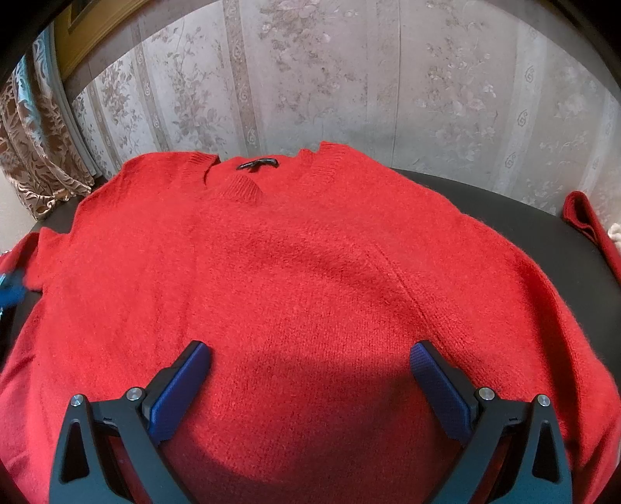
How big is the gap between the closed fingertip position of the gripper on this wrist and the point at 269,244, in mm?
56

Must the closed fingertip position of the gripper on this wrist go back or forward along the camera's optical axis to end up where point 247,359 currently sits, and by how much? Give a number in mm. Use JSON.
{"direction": "back", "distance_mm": 26}

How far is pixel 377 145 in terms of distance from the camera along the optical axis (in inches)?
10.53

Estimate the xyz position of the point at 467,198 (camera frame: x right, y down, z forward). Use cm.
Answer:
(18.0, -8.0, 22.0)

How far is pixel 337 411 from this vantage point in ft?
0.287

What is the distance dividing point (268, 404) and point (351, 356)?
0.044m

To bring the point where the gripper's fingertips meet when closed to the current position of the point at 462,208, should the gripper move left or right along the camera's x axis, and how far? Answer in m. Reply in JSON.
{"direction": "right", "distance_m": 0.161}

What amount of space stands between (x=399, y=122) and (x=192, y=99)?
0.969ft

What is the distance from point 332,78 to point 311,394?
30.6 cm

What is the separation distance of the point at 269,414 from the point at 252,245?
0.308ft

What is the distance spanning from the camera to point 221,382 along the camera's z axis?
0.096 meters

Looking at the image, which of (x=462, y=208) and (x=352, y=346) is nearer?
(x=352, y=346)

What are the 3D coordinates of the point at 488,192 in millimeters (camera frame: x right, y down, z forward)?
(230, -98, 230)

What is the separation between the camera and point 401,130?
0.243m

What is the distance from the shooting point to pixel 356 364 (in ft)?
0.333

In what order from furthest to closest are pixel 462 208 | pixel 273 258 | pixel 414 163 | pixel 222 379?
pixel 414 163
pixel 462 208
pixel 273 258
pixel 222 379

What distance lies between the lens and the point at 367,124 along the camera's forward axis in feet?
0.818

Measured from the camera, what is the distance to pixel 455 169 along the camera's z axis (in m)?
0.255

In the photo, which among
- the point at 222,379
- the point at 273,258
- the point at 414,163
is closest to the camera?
the point at 222,379

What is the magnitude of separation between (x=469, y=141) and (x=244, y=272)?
0.998ft

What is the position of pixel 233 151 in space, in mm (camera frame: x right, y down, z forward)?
(-116, -179, 320)

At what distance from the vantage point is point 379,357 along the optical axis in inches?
4.09

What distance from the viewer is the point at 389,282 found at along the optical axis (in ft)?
0.383

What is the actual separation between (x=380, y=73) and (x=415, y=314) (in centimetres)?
26.3

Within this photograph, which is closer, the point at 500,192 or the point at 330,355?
the point at 330,355

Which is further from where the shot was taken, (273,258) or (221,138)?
(221,138)

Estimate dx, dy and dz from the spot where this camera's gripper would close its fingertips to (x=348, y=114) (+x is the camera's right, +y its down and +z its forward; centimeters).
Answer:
(4.7, -22.7, 11.6)
